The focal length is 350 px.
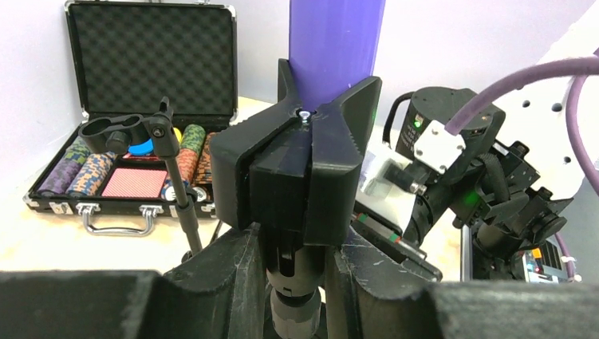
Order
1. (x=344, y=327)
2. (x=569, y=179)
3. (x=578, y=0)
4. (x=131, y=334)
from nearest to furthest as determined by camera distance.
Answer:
1. (x=131, y=334)
2. (x=344, y=327)
3. (x=569, y=179)
4. (x=578, y=0)

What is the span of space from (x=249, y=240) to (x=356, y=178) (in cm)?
3.8

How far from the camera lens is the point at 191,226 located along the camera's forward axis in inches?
14.87

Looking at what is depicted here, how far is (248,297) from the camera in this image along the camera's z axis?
3.13 inches

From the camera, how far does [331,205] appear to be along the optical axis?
0.081 metres

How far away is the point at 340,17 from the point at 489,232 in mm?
473

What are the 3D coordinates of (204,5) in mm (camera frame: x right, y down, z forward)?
(-166, -286, 596)

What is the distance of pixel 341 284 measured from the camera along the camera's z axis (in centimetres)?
7.9

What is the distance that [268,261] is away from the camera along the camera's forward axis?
0.372 feet

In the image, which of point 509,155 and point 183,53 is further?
point 183,53

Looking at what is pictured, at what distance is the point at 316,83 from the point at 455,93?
0.172 m

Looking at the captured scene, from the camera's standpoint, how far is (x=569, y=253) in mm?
523

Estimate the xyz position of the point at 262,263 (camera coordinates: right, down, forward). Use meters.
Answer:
(-0.011, 0.028, 0.104)

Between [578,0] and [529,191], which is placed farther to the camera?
[578,0]

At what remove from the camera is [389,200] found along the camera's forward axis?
0.621ft

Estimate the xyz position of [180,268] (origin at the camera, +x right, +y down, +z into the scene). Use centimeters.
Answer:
(-2.8, 2.3, 7.9)

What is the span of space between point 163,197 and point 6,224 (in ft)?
0.801

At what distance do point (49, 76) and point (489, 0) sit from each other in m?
0.786

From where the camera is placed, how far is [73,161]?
1.838 ft

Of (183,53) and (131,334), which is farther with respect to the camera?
(183,53)

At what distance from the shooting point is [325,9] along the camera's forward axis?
108mm

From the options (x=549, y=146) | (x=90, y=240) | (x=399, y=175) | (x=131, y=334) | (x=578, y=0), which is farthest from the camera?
(x=578, y=0)

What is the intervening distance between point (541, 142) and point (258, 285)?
0.951 feet
